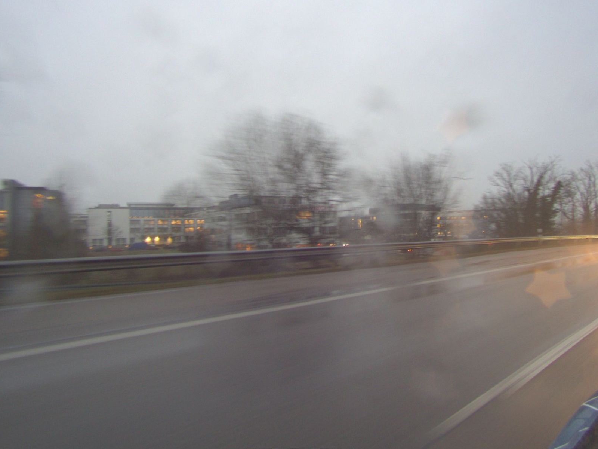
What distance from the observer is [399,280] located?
9770mm

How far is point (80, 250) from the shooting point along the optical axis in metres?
31.2

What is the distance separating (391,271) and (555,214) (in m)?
38.4

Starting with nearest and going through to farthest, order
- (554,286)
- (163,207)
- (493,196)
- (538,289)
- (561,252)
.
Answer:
1. (538,289)
2. (554,286)
3. (561,252)
4. (163,207)
5. (493,196)

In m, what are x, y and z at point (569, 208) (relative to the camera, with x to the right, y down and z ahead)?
(35.95, -2.03, 49.43)

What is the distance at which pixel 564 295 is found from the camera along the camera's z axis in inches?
306

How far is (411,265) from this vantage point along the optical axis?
45.0 feet

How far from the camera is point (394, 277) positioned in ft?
34.6

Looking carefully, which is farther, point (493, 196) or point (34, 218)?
point (493, 196)

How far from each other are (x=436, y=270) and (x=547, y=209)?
35.9 meters

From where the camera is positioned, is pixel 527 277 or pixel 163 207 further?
pixel 163 207

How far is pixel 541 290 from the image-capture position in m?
8.31

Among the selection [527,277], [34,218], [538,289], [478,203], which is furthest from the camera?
[478,203]

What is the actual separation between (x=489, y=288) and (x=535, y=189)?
40.6 metres

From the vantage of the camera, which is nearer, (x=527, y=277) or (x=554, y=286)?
(x=554, y=286)

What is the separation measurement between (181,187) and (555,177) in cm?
3700

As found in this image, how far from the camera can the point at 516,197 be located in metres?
41.2

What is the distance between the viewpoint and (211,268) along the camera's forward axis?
14.4m

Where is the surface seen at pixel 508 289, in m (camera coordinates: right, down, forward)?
(4.77, 1.43, 8.50)

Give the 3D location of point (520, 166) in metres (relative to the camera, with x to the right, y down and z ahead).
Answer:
(23.61, -5.95, 39.69)

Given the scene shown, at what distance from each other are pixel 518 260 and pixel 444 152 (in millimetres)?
10820

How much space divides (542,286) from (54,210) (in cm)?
3051

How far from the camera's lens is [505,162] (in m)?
40.8
